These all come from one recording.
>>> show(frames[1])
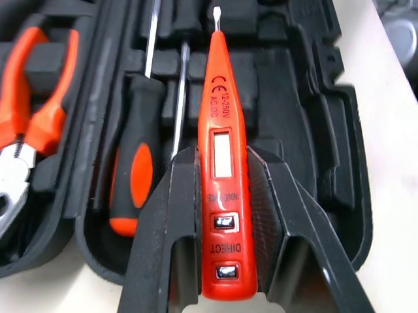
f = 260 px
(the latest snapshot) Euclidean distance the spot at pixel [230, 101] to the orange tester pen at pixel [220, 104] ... 4 mm
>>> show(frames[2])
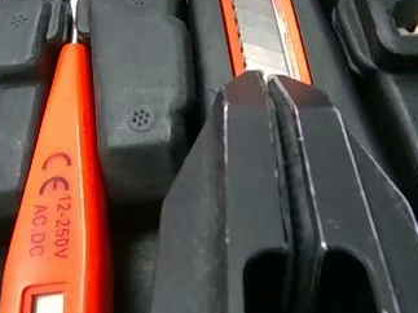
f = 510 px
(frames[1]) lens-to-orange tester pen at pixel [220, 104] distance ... 100 mm
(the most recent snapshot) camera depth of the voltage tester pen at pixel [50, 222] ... 96 mm
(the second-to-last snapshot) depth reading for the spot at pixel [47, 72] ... 162 mm
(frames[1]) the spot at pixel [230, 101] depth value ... 100 mm
